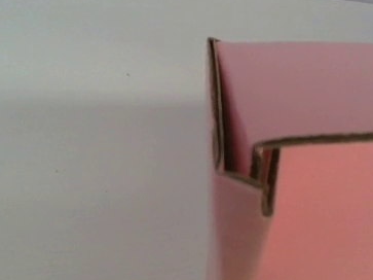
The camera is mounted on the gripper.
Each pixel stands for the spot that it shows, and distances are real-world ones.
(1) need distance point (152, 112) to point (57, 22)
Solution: Approx. 5.4 in
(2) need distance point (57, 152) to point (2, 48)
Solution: Approx. 4.8 in
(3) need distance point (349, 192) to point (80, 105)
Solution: Approx. 10.7 in
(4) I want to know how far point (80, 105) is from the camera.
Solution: Approx. 14.1 in
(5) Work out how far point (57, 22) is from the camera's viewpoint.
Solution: Approx. 16.4 in
